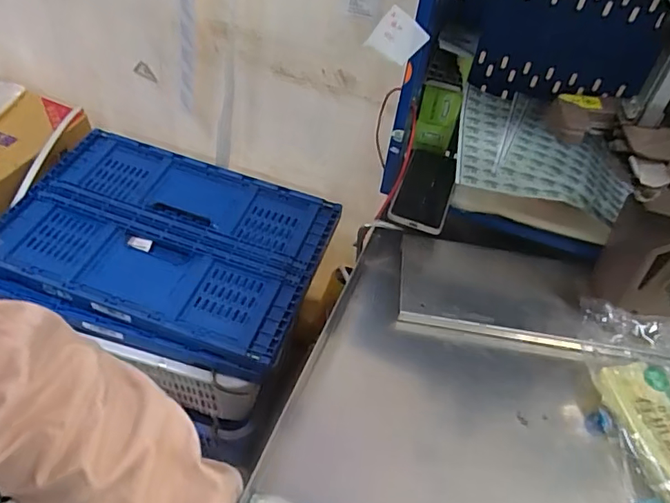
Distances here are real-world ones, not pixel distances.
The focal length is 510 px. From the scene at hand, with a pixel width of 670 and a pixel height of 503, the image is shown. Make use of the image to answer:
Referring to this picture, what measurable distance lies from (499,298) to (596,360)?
14.2 cm

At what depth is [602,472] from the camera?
570 mm

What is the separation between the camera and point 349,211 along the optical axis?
1128 millimetres

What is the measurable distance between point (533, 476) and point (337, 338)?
269 mm

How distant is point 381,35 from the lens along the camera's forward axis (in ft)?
2.005

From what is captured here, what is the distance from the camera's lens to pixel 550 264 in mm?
740

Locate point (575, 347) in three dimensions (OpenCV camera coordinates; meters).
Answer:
(0.308, 0.122, 0.661)

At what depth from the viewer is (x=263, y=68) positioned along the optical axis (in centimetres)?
96.3

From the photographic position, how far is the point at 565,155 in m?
0.718

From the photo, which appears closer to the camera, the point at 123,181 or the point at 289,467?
the point at 289,467

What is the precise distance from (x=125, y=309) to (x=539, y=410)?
2.152ft

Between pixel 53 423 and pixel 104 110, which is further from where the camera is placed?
pixel 104 110

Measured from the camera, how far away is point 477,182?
2.288 feet

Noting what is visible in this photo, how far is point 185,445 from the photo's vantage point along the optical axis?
0.368 m

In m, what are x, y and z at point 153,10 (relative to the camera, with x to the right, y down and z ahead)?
(-0.335, -0.445, 0.935)

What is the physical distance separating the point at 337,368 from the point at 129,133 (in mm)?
822

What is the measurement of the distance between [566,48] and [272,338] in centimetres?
63.4

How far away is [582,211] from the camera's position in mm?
688

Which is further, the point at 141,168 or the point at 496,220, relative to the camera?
the point at 141,168

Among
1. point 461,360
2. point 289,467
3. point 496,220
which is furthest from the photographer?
point 496,220

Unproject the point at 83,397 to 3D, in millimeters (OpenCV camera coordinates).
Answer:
(-173, 101, 348)

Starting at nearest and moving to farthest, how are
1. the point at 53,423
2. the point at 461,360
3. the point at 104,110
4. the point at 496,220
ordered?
the point at 53,423, the point at 461,360, the point at 496,220, the point at 104,110

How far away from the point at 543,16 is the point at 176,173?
74.5 cm
